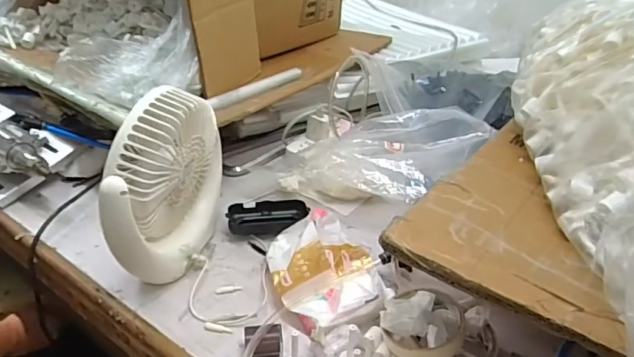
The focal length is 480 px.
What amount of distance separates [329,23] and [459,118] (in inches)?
15.87

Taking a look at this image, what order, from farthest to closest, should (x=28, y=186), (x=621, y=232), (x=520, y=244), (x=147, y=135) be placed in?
(x=28, y=186), (x=147, y=135), (x=520, y=244), (x=621, y=232)

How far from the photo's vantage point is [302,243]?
557 mm

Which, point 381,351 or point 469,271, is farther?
point 381,351

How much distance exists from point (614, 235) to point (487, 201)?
136 millimetres

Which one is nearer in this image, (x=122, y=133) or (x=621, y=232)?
(x=621, y=232)

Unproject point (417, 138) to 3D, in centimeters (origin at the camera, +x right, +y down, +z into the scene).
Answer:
(16.6, -6.7, 79.0)

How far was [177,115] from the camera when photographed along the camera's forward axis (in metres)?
0.490

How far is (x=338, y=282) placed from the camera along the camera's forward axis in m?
0.565

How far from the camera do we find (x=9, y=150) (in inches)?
26.55

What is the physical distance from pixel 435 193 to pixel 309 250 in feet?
0.500

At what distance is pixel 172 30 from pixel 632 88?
55.0cm

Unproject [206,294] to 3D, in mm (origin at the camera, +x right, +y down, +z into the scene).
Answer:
(-129, 135, 557)

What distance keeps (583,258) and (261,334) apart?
0.301m

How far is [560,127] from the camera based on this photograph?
521mm

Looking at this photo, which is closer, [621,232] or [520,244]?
[621,232]

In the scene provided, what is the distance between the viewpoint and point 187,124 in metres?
0.510

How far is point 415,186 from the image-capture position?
0.645m

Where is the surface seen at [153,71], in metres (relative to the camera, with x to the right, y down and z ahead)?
(-0.226, -0.149, 0.665)

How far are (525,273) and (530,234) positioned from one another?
0.188 feet

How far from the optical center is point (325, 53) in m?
0.966

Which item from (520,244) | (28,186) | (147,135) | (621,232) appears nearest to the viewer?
(621,232)

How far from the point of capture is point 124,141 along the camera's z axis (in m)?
0.471
